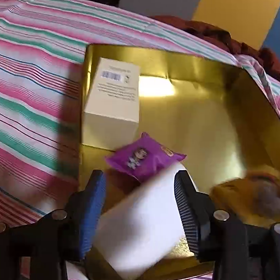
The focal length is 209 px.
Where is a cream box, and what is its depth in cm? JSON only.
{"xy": [112, 100], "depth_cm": 19.9}
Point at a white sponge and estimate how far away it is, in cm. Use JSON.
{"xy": [141, 225], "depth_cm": 13.8}
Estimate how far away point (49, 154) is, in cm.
20.0
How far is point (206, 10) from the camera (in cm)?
85.9
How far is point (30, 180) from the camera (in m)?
0.175
